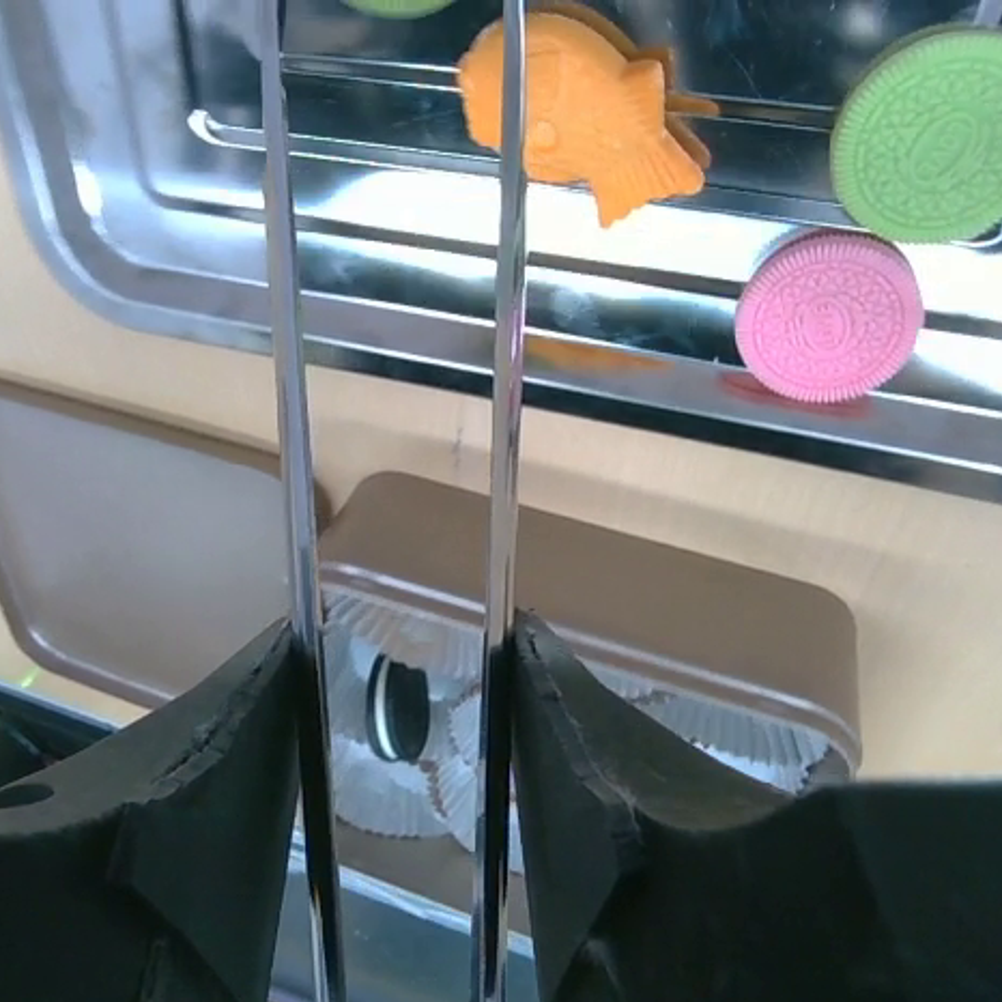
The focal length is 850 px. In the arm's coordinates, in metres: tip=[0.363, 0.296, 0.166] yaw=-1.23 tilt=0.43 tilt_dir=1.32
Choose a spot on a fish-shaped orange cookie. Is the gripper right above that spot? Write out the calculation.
Fish-shaped orange cookie: at (594, 102)
Where the gripper would land: (579, 338)
Offset right in the image: about 0.003 m
Offset up in the image: about 0.066 m
Image right, in the arm's axes = (cos(yaw), sin(yaw)) = (cos(-1.23), sin(-1.23)) = (0.334, -0.942)
Image up, in the arm's axes = (-sin(yaw), cos(yaw)) = (0.942, 0.334)
Move = offset right * image right + offset up * image up = 0.003 * (0.334, -0.942) + 0.066 * (0.942, 0.334) = (0.063, 0.019) m
Goal = tip + move = (0.363, 0.296) + (0.063, 0.019) = (0.426, 0.315) m
Distance to move = sqrt(0.063^2 + 0.019^2) = 0.066 m
Lined up (within 0.02 m)? 0.066 >= 0.02, so no
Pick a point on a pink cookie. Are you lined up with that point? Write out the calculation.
Pink cookie: at (828, 317)
Where the gripper would land: (579, 338)
Offset right in the image: about 0.064 m
Offset up in the image: about 0.018 m
Image right, in the arm's axes = (cos(yaw), sin(yaw)) = (cos(-1.23), sin(-1.23)) = (0.334, -0.942)
Image up, in the arm's axes = (-sin(yaw), cos(yaw)) = (0.942, 0.334)
Move = offset right * image right + offset up * image up = 0.064 * (0.334, -0.942) + 0.018 * (0.942, 0.334) = (0.038, -0.054) m
Goal = tip + move = (0.363, 0.296) + (0.038, -0.054) = (0.401, 0.242) m
Distance to move = sqrt(0.038^2 + (-0.054)^2) = 0.066 m
Lined up (within 0.02 m)? 0.066 >= 0.02, so no
